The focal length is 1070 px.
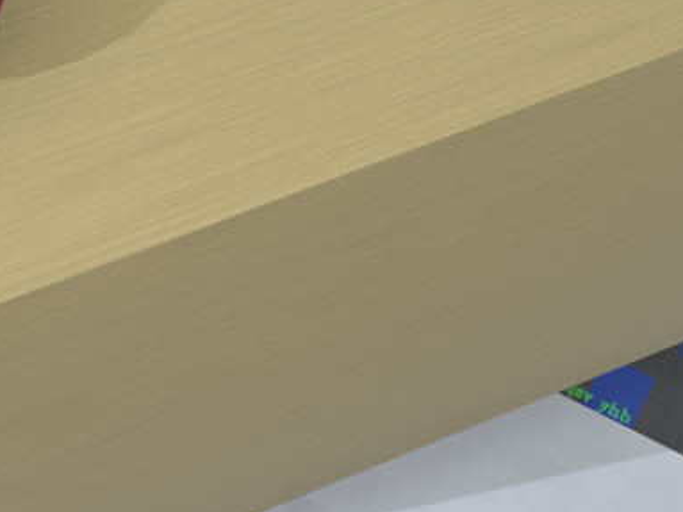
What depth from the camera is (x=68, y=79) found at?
1.025ft

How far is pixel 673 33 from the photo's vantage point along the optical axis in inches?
11.89

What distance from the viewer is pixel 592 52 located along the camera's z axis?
30.2 cm

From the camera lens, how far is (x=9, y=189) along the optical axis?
0.989 ft

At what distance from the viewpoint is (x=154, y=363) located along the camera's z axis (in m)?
0.375
